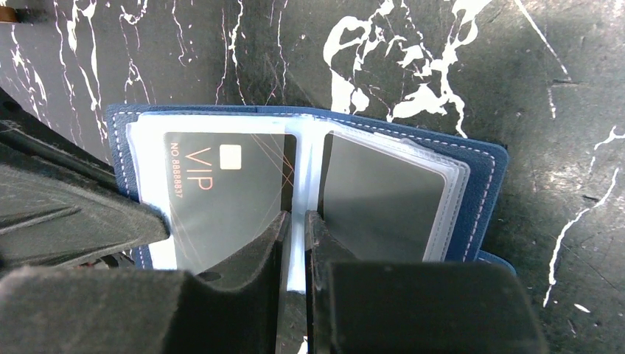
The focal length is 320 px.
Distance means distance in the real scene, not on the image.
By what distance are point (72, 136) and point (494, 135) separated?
321mm

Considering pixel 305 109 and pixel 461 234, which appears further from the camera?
pixel 305 109

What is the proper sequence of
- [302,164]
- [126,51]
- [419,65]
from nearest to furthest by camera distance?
[419,65] → [302,164] → [126,51]

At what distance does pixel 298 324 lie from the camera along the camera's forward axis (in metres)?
0.192

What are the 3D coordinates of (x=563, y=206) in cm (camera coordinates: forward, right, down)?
(10.2, 8.1, 0.9)

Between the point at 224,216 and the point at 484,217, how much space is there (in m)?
0.103

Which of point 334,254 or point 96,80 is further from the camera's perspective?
point 96,80

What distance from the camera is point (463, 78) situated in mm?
106

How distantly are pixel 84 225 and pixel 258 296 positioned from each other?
0.349 feet

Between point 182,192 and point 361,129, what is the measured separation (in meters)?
0.079

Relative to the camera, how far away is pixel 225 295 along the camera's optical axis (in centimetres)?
4.5

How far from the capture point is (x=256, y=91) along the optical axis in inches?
6.05

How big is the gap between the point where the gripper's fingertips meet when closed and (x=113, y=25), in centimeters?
17.0

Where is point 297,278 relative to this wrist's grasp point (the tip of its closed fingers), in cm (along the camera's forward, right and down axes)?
(0.6, 0.0, 3.0)

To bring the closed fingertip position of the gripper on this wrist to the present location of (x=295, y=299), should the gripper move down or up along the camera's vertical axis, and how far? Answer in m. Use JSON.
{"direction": "down", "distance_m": 0.052}

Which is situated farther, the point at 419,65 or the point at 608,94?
the point at 419,65

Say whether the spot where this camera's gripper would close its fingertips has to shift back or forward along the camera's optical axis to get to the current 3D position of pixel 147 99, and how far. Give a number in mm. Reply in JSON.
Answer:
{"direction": "forward", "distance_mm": 53}

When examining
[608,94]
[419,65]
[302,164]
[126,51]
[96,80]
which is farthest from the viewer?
[96,80]

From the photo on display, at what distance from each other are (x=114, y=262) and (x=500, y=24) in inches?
14.01

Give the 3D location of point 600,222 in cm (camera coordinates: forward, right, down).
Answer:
(9.9, 9.0, 1.3)

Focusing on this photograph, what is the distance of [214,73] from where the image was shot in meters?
0.165

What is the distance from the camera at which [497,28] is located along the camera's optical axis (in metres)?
0.097

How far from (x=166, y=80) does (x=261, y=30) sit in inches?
3.04

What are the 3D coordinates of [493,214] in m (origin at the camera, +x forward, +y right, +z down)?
(0.114, 0.065, 0.012)

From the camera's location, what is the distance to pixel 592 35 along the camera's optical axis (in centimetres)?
8.7

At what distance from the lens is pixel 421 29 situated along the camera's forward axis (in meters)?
0.108

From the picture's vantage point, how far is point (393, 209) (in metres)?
0.118
